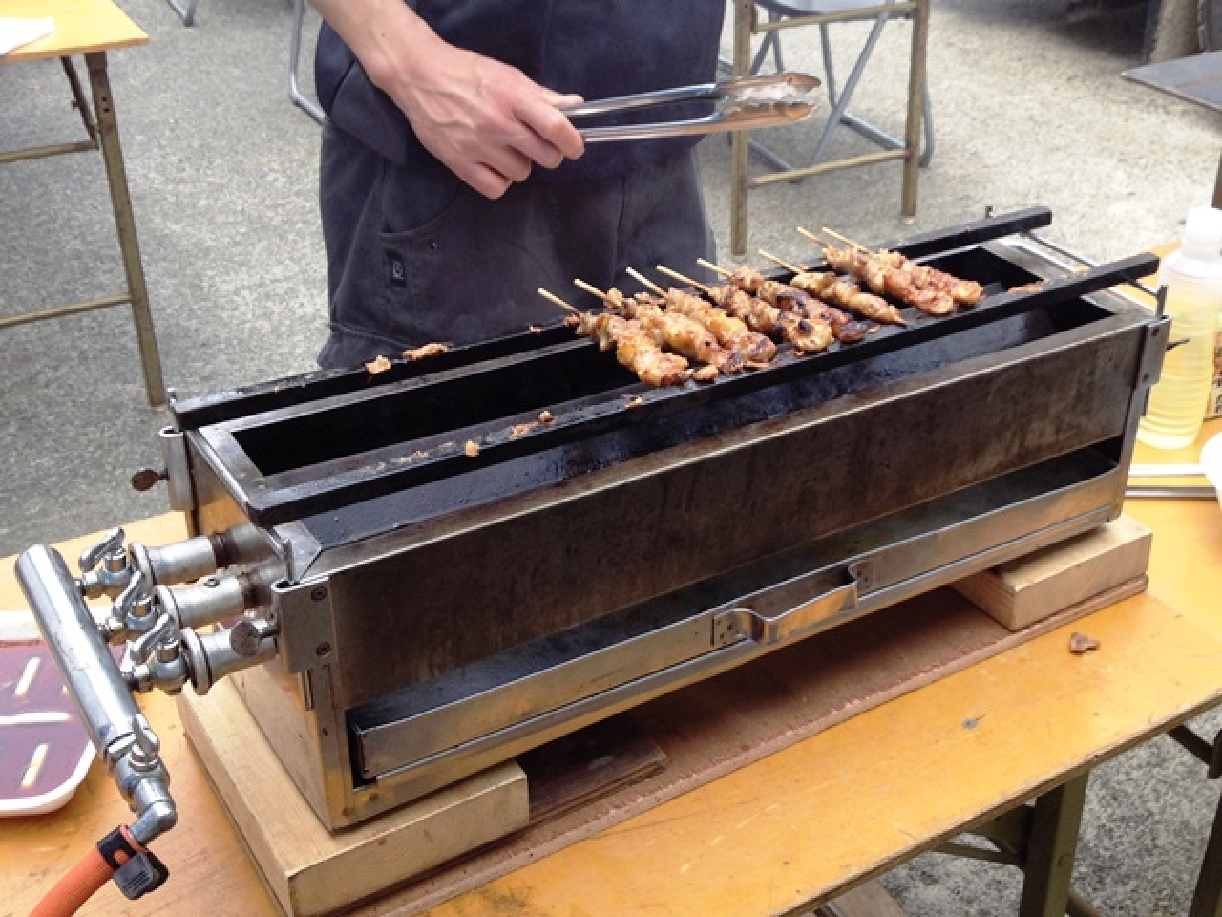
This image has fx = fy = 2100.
the wooden support block seen at 1060,574 ↔ the metal tong seen at 726,117 distance ... 39 cm.
width across the metal tong ... 4 cm.
depth to the metal tong ... 146 cm.
